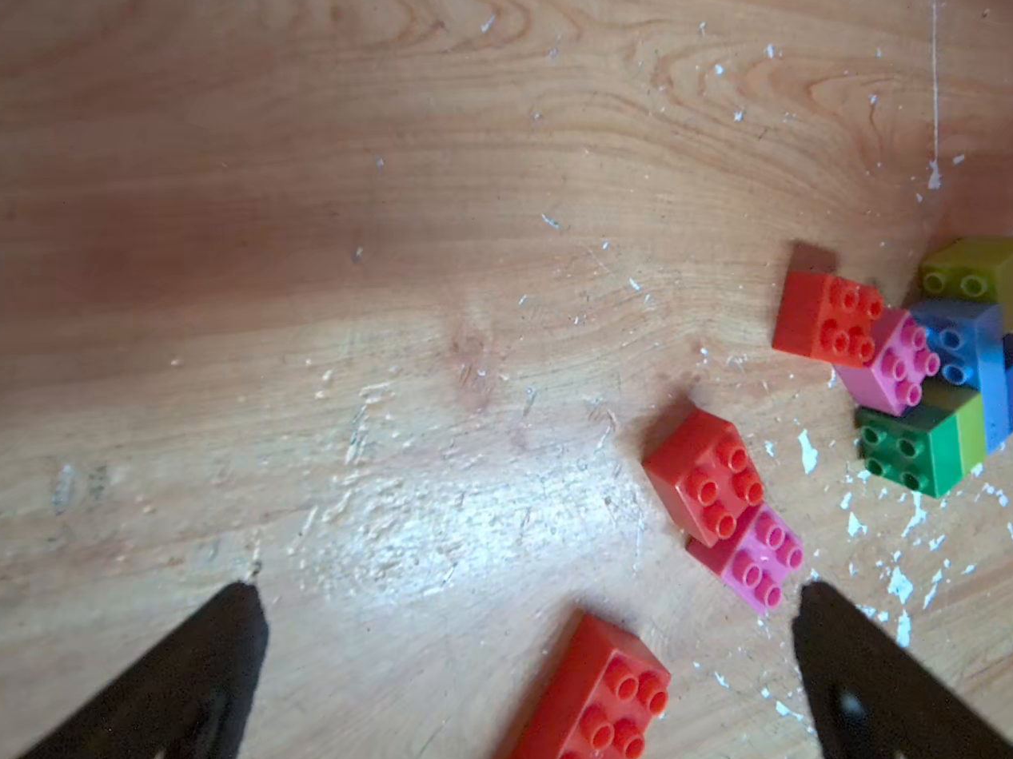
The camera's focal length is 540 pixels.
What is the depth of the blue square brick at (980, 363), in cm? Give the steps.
Physical size ~ 6.5 cm
Opposite edges: (950, 300), (1010, 424)
Size in the image = sqrt((1010 - 950)**2 + (424 - 300)**2) = 138 px
Distance = focal length * physical size / size in the image = 540 * 6.5 / 138 = 25.4 cm
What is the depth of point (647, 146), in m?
0.19
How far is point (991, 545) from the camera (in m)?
0.31
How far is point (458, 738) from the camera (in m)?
0.18
